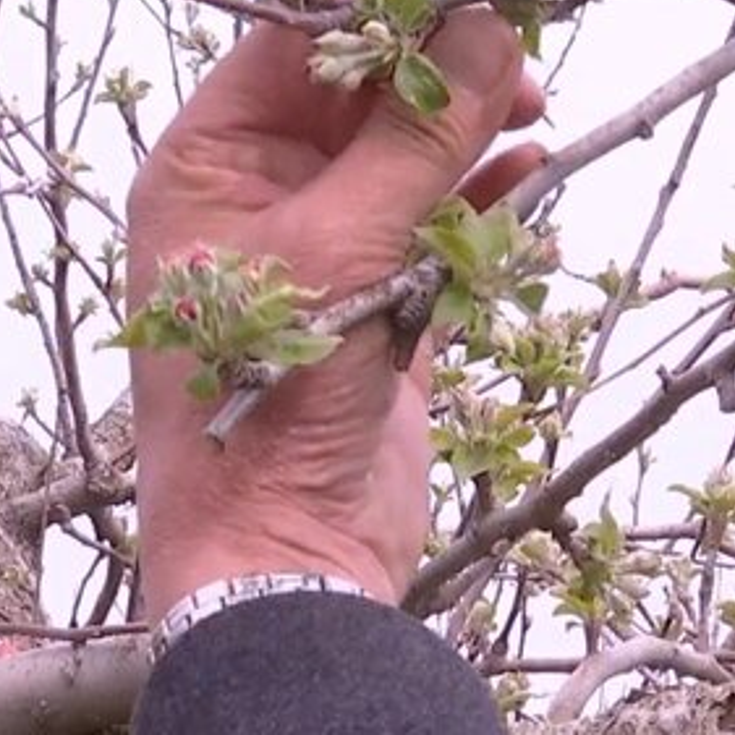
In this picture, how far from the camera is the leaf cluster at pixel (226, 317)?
Approximately 28.3 in.

